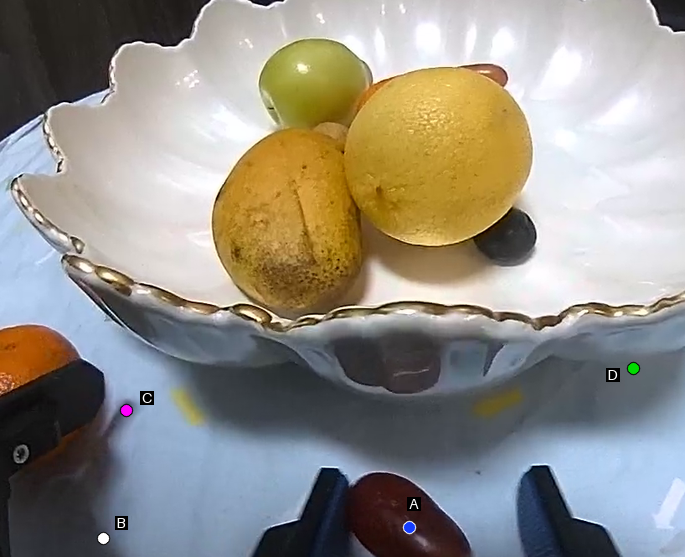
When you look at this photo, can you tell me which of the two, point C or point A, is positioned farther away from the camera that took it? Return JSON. {"answer": "point C"}
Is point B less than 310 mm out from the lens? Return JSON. {"answer": true}
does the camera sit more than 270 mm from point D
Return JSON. {"answer": false}
